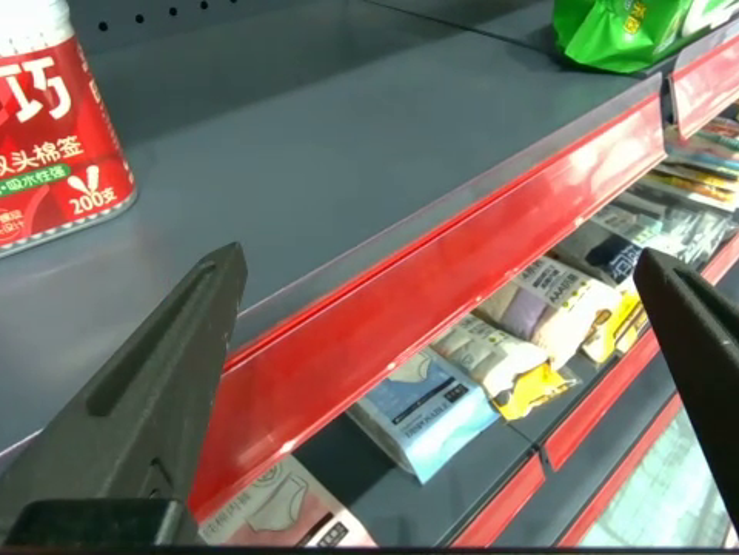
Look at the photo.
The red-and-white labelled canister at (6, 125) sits 7 in from the camera.
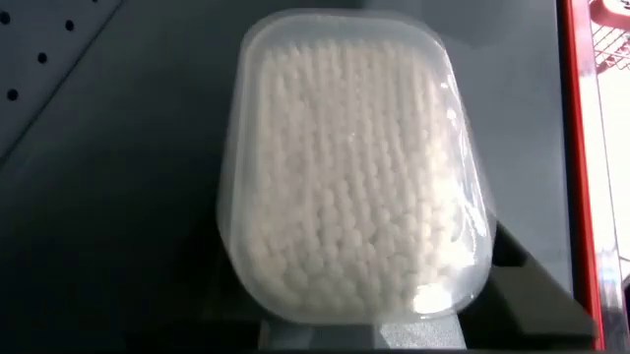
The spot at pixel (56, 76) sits 7 in from the camera.
